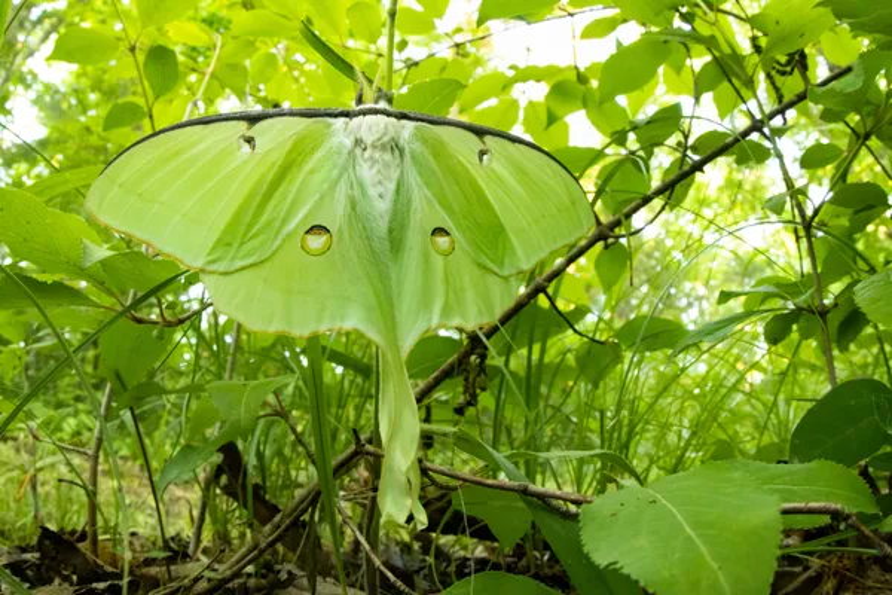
Work out how far the spot at (317, 243) is from the camera's viewpoint. Measure in cm. It's roughly 24.5 cm from the lens.
Work out how far the serrated leaf near (495, 512) is from the camera's viewpoint. Measure in cm. It's roughly 26.6 cm from the lens.
Work out how far the luna moth is from the camera's viewpoint. Measure in cm. It's roughly 24.7 cm from the lens.
Work out how far the green leaf near (810, 485) is from the camera's viewpoint. Measure in cm. It's roughly 22.4 cm from the lens.
Work out how far the branched stick near (608, 234) is from the camera's viewpoint. Measure in cm. It's roughly 36.0 cm from the lens.
